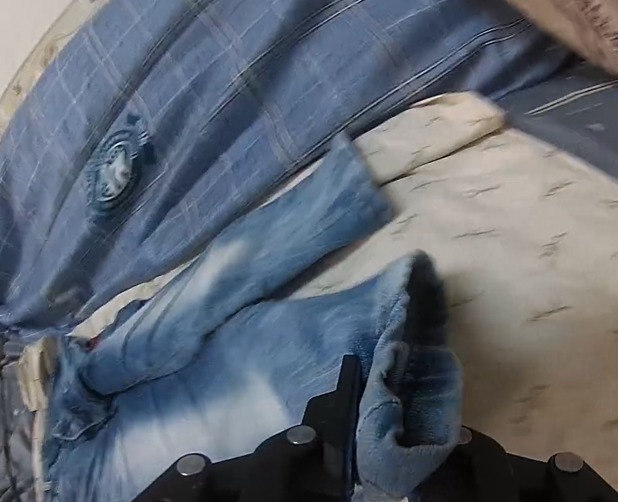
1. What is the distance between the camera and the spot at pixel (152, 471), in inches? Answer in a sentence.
From the viewpoint of this photo, the spot at pixel (152, 471) is 10.0 in away.
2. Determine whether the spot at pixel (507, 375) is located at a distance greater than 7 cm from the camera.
yes
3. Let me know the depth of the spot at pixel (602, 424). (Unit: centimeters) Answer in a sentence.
The estimated depth of the spot at pixel (602, 424) from the camera is 10.6 cm.
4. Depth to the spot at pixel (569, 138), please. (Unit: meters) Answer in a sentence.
The distance between the lens and the spot at pixel (569, 138) is 0.227 m.
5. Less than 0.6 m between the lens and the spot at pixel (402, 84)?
yes
